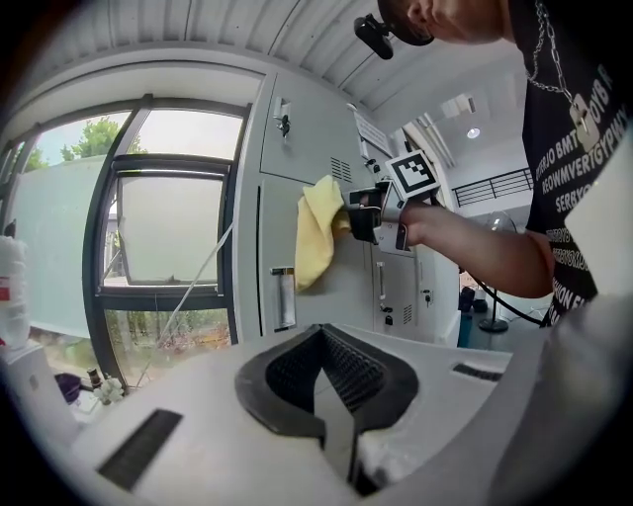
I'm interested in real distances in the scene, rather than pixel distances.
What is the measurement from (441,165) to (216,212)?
284.29 inches

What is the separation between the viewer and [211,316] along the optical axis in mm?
990

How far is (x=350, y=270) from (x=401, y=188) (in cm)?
20.7

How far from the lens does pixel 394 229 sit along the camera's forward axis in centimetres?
21.7

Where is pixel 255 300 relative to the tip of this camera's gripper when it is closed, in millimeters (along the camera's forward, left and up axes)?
(115, 108, -27)

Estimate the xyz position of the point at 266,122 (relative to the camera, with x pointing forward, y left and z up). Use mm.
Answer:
(269, 117, 297)

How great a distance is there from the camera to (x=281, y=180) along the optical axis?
275 millimetres

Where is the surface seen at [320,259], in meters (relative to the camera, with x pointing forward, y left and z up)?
(0.252, -0.006, -0.013)

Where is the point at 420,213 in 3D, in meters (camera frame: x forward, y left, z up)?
(0.202, -0.160, 0.058)

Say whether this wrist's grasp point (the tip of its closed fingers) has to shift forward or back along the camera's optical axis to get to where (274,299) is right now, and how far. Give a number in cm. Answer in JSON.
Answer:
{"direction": "forward", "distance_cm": 10.8}

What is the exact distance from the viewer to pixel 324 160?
1.132ft

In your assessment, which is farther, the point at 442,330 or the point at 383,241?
the point at 442,330

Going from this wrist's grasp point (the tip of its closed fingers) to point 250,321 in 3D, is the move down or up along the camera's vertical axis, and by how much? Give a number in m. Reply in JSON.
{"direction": "down", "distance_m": 0.060}

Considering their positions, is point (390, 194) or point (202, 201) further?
point (202, 201)

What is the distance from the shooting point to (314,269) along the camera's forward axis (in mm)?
253

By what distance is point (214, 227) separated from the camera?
87.0cm

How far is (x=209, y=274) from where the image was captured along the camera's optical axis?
2.683ft

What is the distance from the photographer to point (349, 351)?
0.07m

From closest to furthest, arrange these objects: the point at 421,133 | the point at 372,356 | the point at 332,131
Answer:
the point at 372,356 → the point at 332,131 → the point at 421,133

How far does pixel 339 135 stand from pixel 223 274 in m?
0.86

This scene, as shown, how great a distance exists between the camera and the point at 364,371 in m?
0.06

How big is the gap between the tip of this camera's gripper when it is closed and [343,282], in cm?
21.9

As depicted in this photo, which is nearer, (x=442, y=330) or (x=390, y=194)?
(x=390, y=194)

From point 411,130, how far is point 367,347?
557.9 centimetres

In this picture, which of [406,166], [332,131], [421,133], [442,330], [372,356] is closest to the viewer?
[372,356]

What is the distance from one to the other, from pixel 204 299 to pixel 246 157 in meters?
0.80

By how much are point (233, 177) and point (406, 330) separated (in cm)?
126.6
